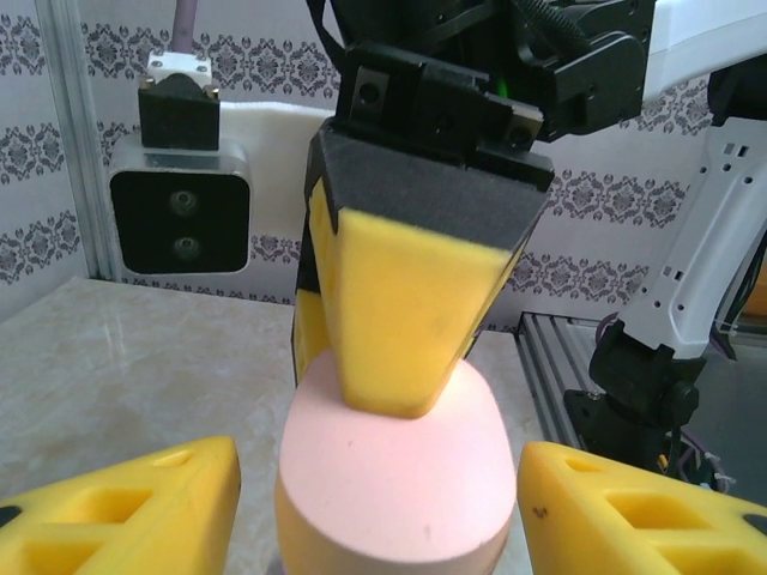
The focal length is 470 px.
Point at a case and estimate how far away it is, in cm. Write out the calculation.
Position in the image: (396, 491)
Endpoints: (279, 461), (512, 461)
Span in pixels = 512 - 279 = 233 px
Actual span ≈ 3.7 cm
Distance from the camera = focal length * actual span / span in pixels = 470 * 3.7 / 233 = 7.5 cm
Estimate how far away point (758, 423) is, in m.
0.567
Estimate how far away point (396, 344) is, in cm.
8.5
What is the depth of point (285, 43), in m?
0.648
